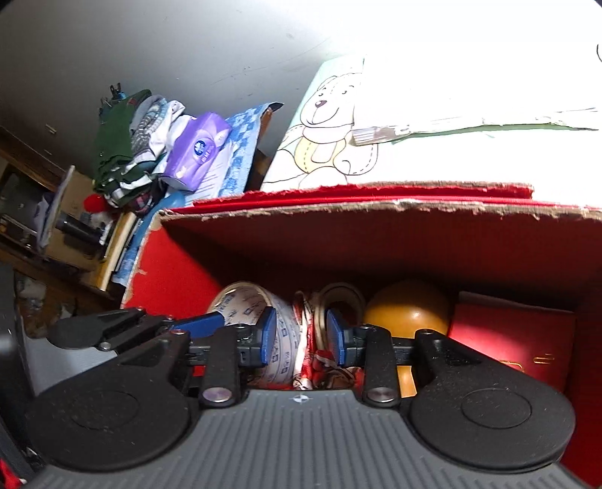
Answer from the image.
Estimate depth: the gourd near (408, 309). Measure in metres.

about 0.152 m

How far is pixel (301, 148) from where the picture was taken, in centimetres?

about 36.5 cm

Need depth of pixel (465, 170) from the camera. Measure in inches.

about 8.8 in

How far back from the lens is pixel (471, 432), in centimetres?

about 3.9 cm

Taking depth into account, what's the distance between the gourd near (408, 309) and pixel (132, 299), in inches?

about 8.0 in

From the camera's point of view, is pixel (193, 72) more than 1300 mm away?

no

